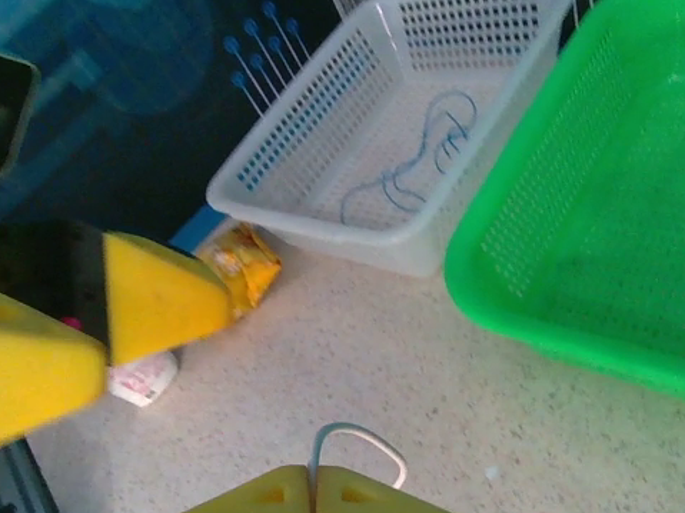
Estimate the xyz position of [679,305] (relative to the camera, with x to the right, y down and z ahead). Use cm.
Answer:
(23.5, 3.4, 40.1)

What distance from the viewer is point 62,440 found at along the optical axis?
1.909 ft

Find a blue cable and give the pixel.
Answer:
(403, 169)

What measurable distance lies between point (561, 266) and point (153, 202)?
50.7cm

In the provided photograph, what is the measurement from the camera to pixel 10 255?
0.198 metres

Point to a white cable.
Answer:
(381, 445)

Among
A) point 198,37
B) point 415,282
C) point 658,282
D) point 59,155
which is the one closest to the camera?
point 658,282

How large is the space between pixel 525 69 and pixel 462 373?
255 mm

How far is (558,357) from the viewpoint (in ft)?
1.357

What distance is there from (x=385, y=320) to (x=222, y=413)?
0.176m

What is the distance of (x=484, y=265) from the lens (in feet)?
1.332

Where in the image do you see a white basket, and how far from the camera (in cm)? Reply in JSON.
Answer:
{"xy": [319, 126], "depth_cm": 65.2}

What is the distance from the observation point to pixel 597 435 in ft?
1.217

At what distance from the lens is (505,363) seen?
1.411ft

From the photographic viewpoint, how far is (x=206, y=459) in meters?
0.487

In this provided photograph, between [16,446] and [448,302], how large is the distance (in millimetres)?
509

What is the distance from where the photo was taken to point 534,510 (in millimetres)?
356

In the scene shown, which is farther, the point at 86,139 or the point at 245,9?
the point at 245,9

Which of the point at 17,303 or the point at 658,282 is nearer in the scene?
the point at 17,303

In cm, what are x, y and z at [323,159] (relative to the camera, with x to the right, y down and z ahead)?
(-2.2, -11.2, 65.9)
